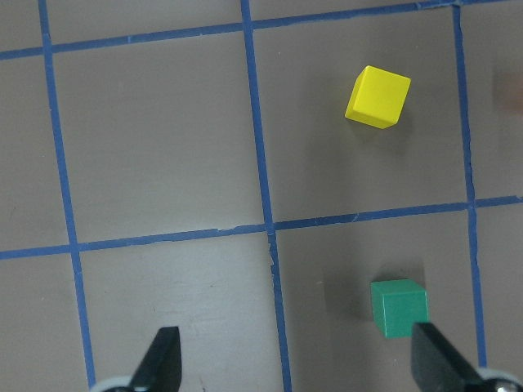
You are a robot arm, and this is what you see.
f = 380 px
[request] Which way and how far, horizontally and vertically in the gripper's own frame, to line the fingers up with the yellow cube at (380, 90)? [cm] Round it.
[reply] right: 11 cm, then up: 14 cm
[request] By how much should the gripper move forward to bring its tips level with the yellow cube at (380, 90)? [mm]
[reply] 253 mm
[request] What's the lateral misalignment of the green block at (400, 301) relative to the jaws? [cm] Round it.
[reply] right: 13 cm
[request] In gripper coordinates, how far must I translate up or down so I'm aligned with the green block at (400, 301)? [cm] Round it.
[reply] down: 8 cm
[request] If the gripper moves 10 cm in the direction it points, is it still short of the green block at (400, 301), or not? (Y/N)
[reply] Y
